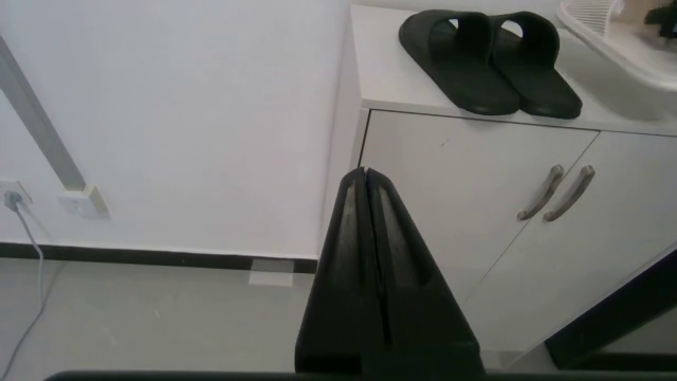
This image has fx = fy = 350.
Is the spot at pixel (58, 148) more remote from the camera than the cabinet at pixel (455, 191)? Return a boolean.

True

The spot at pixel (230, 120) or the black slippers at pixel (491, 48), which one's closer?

The black slippers at pixel (491, 48)

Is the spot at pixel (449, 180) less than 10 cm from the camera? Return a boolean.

False

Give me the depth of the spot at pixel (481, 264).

~44.8 cm

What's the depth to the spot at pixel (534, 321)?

~57.6 cm

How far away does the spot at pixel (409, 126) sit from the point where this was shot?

~28.6 cm

